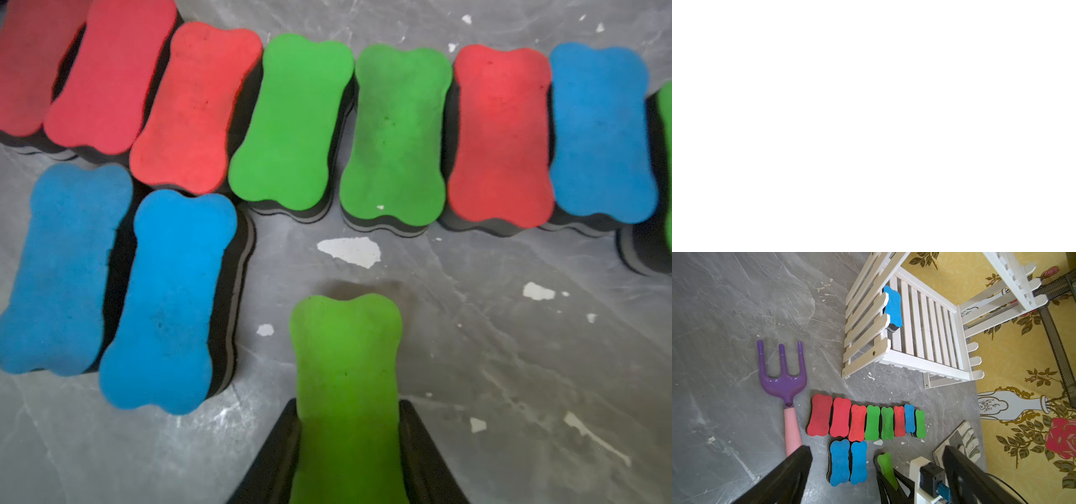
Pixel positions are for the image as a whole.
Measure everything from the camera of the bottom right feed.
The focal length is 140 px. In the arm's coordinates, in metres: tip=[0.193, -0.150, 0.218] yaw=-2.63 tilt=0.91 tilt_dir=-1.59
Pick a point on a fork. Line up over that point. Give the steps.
Fork: pixel (781, 378)
Going straight down, the gripper lands at: (815, 431)
Error right in the image ≈ -0.064 m
Error up in the image ≈ 0.088 m
Image right, in the arm's axes = (cos(yaw), sin(yaw)) = (cos(-2.63), sin(-2.63)) = (-0.872, -0.490)
Image up, in the arm's axes = (-sin(yaw), cos(yaw)) = (0.490, -0.872)
Move = error right · image right + error up · image up = -0.064 · (-0.872, -0.490) + 0.088 · (0.490, -0.872) = (0.099, -0.045) m
New position = tip + move = (0.193, -0.150) + (0.099, -0.045) = (0.292, -0.195) m
Length of the move = √(0.099² + (-0.045)²) = 0.109 m
Lined up already (within 0.02 m)? 0.109 ≥ 0.02, so no
